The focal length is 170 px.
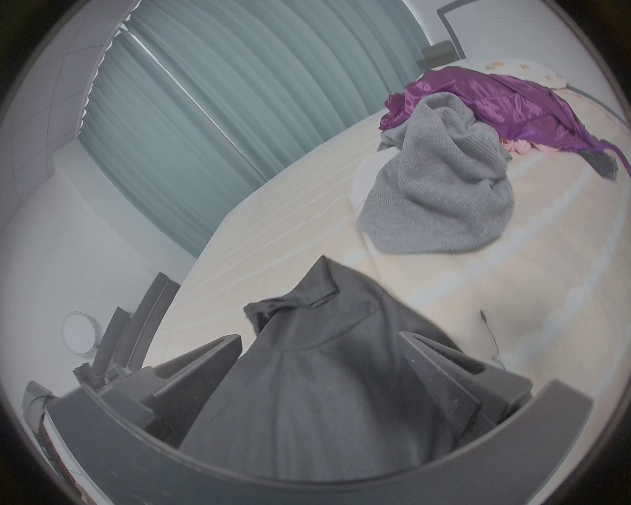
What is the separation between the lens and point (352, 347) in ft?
0.427

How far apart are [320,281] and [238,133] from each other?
145.1 cm

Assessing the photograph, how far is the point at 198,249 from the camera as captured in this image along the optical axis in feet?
6.743

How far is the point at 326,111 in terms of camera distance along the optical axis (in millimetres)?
990

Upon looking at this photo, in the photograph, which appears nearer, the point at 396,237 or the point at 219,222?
the point at 396,237

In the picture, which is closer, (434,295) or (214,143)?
(434,295)

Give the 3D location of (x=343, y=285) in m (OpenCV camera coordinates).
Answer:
(0.030, 0.035, 0.176)

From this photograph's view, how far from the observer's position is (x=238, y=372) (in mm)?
178

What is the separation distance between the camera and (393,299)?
0.130 m

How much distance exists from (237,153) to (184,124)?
22.53 inches

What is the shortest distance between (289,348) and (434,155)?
9.48 inches

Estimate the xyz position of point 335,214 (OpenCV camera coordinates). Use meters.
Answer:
(0.036, -0.066, 0.292)

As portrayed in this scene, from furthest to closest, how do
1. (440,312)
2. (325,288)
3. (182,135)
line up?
1. (182,135)
2. (325,288)
3. (440,312)

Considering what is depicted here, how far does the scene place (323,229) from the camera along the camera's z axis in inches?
11.22

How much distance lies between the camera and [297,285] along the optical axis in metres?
0.219

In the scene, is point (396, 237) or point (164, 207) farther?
point (164, 207)

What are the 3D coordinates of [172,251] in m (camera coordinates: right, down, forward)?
(-1.943, -0.011, 1.904)

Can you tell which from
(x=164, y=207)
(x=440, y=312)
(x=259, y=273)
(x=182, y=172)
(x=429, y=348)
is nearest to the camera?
(x=429, y=348)

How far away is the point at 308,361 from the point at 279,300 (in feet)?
0.247

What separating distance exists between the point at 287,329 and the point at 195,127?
1697 mm

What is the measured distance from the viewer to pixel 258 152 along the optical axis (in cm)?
120.7

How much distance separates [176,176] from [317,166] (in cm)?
163.6

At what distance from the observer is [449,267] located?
127mm
